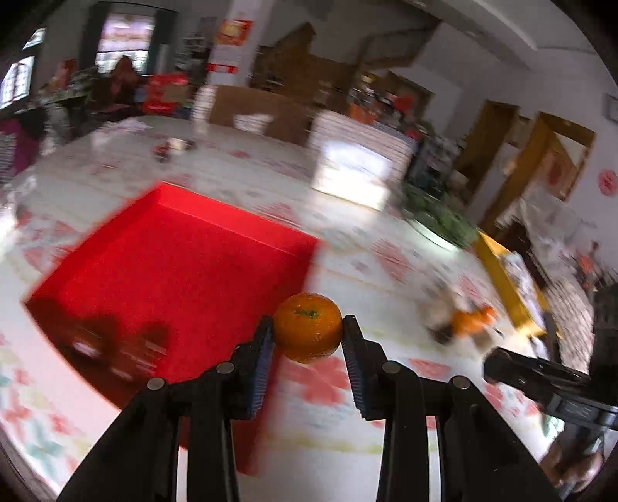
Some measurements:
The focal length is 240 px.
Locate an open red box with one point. (182, 270)
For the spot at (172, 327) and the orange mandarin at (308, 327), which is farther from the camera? the spot at (172, 327)
